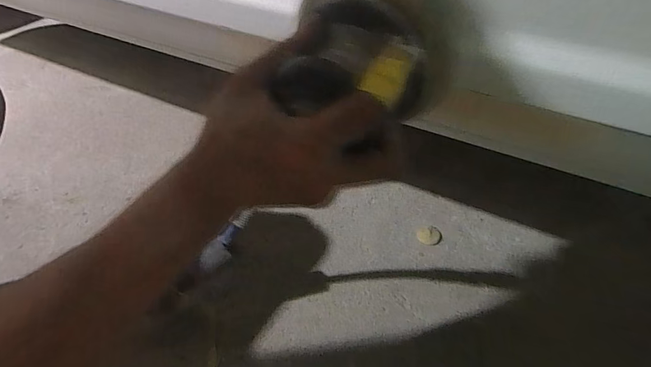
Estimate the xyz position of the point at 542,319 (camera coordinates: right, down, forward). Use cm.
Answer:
(28.0, 17.5, 48.9)

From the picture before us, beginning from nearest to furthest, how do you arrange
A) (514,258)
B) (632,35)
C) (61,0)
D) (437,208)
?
1. (632,35)
2. (61,0)
3. (514,258)
4. (437,208)

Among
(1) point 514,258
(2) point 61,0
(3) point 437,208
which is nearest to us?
(2) point 61,0

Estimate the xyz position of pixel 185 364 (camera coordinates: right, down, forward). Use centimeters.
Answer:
(-16.9, 21.7, 45.6)

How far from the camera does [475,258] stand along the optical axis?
0.55m

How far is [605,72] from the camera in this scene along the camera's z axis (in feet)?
0.70

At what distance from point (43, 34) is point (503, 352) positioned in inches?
54.50

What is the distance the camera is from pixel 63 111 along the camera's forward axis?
0.83m

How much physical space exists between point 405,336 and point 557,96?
347 millimetres

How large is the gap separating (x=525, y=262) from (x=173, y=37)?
541 mm

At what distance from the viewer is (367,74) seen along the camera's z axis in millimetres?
204

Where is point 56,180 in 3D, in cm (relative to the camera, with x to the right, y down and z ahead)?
(-48.7, -0.6, 68.6)

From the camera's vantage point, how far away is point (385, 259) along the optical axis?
1.819ft

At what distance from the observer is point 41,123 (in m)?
0.81

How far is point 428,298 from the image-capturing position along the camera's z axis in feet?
1.68

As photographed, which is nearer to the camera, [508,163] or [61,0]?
[61,0]

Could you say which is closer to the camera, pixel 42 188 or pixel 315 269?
pixel 315 269

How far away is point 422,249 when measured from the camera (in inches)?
22.29

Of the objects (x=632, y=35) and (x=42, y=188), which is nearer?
(x=632, y=35)

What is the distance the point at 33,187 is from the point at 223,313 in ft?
1.49

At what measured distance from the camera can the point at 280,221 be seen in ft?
1.97

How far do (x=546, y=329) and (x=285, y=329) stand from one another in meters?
0.33

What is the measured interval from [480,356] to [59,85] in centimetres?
104.2
